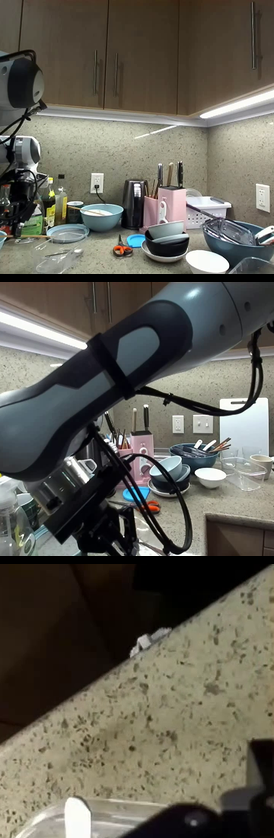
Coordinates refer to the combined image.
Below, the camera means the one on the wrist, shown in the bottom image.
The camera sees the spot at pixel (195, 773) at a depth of 302 millimetres.
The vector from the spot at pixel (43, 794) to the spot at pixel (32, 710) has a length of 528 millimetres.
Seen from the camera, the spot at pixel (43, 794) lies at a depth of 348 millimetres.
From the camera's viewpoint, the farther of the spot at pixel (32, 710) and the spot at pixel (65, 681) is the spot at pixel (65, 681).
